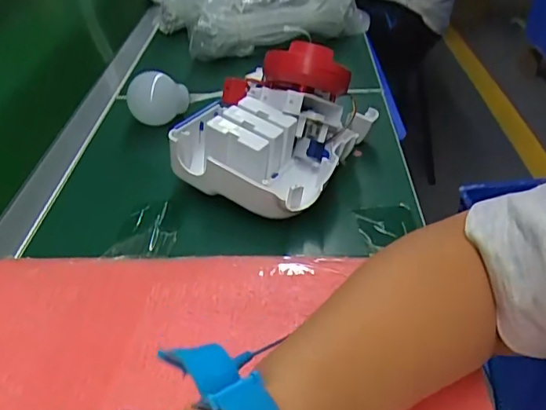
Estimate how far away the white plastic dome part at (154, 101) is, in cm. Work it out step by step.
Endpoints: (126, 98), (189, 98)
True size ≈ 7.4 cm
Size in pixels = 189 - 126 = 63 px
Focal length ≈ 490 px
Depth = focal length · true size / size in pixels = 490 · 7.4 / 63 = 57.6 cm
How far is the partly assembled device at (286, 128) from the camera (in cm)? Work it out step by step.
Endpoints: (186, 183), (332, 50)
True size ≈ 18.6 cm
Size in pixels = √((332 - 186)² + (183 - 50)²) = 197 px
Depth = focal length · true size / size in pixels = 490 · 18.6 / 197 = 46.3 cm
